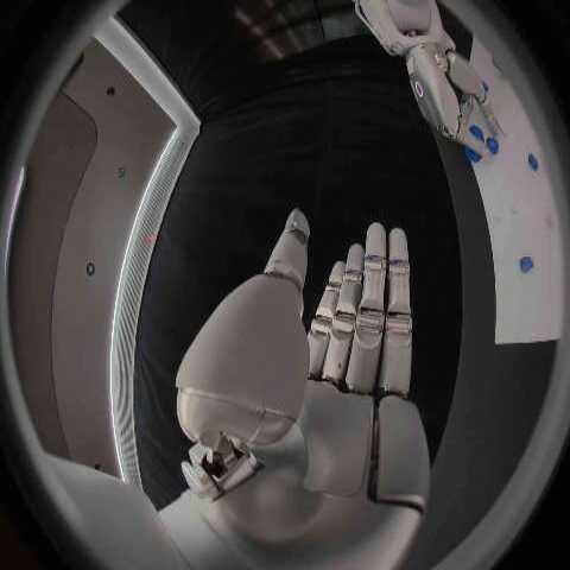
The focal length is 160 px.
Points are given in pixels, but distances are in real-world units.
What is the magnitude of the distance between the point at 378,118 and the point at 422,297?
784mm

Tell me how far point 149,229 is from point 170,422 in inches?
43.41

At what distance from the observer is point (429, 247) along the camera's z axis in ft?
1.473

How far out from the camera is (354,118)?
2.212 ft

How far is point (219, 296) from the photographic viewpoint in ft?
2.360

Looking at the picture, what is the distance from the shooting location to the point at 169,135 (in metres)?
1.102

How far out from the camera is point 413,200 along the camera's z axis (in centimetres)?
49.9

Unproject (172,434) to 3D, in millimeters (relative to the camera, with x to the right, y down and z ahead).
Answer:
(-654, 670, 634)

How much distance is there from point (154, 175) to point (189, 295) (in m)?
1.055

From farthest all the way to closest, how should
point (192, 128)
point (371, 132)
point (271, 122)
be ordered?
point (192, 128) > point (271, 122) > point (371, 132)

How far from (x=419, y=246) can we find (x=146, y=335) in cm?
155.0

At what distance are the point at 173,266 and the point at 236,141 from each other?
0.809 meters

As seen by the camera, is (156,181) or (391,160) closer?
(391,160)

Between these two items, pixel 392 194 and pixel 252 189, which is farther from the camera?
pixel 252 189

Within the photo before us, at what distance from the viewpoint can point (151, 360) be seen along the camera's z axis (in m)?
0.801

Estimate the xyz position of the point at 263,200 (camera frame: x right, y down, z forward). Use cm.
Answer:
(-12.3, -33.4, 74.7)

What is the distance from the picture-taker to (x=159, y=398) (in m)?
0.728

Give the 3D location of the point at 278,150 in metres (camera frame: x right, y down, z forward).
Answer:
(-0.056, -0.607, 0.792)

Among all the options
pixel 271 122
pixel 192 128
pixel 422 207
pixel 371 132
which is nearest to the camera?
pixel 422 207

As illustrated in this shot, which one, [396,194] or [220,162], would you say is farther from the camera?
[220,162]

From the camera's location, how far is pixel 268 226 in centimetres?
70.2

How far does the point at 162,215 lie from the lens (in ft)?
3.398

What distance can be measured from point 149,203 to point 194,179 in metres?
0.435
